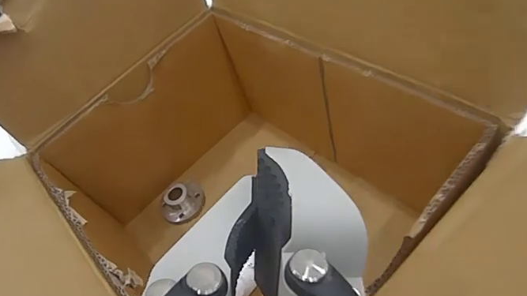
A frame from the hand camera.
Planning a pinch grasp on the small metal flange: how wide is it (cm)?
The span of the small metal flange from edge to edge is 4.7 cm.

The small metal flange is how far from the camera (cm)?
In this image, the depth of the small metal flange is roughly 43.4 cm.

